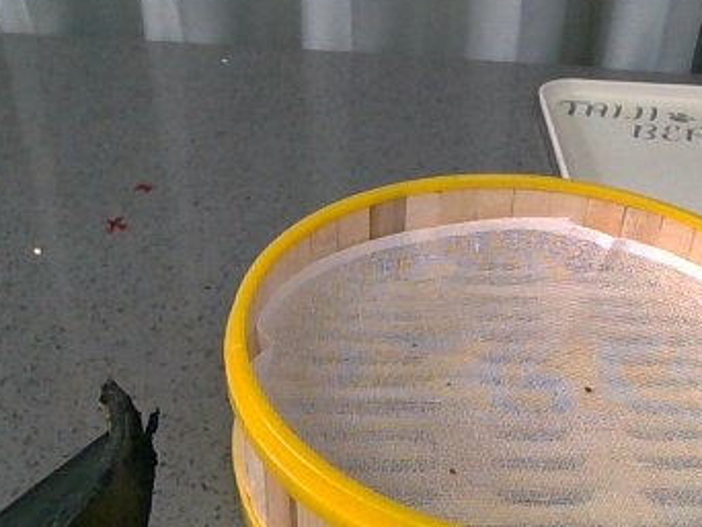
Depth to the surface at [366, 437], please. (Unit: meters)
The surface at [366, 437] sits about 0.289 m away.
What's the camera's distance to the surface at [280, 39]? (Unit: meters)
Around 0.773 m.
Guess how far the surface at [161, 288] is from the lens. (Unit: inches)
About 16.5 in.
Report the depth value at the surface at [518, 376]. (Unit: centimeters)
Looks like 31.9 cm.
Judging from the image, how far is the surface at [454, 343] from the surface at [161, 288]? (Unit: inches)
It comes to 6.4 in.
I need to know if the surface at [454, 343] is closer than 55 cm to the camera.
Yes
